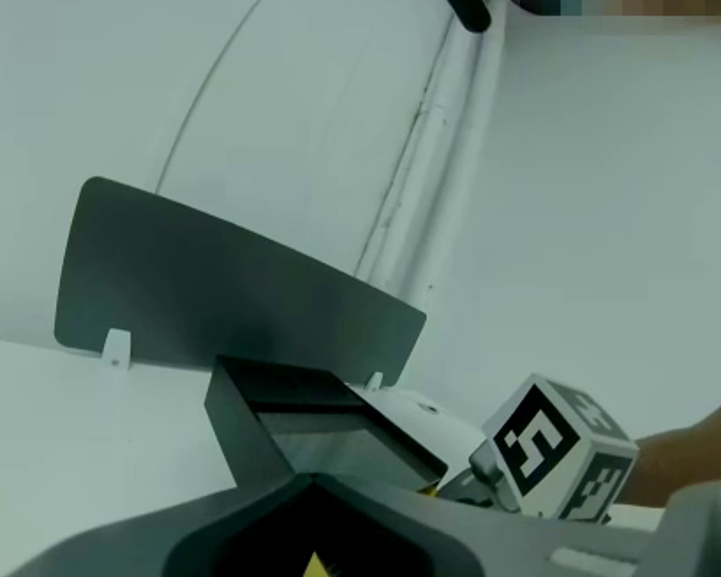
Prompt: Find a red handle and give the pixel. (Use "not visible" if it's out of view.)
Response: not visible

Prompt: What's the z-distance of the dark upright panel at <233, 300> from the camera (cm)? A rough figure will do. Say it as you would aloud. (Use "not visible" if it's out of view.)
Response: Thirty-nine centimetres

